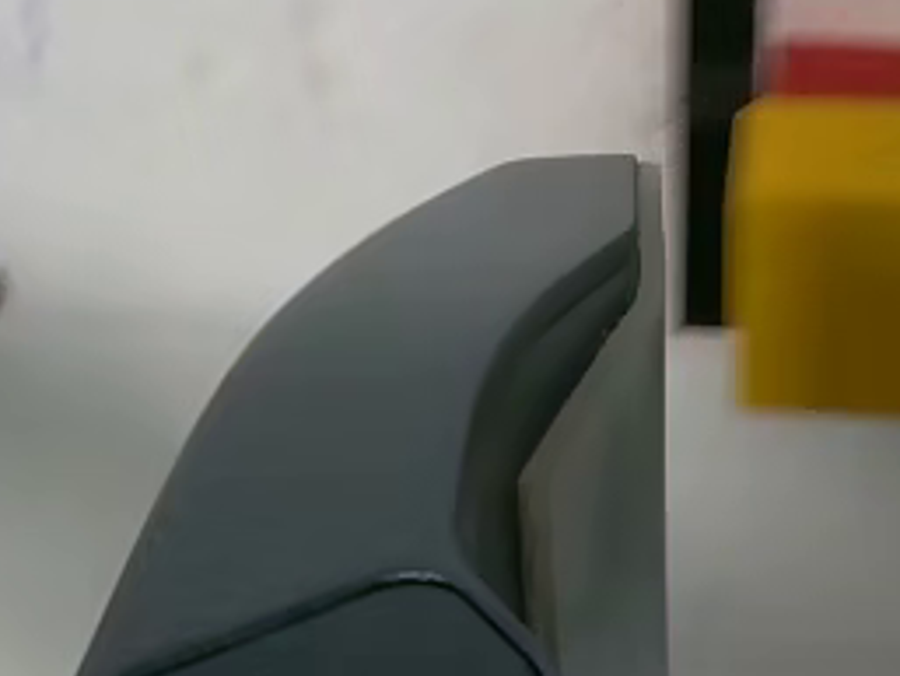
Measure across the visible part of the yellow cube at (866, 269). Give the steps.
Real size ~ 5.4 cm
Edge pixels: (862, 410), (872, 98)
Size in pixels = sqrt((872 - 862)**2 + (410 - 98)**2) = 312 px
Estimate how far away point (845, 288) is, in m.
0.22
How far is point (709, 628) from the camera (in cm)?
35.1
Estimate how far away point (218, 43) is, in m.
0.29
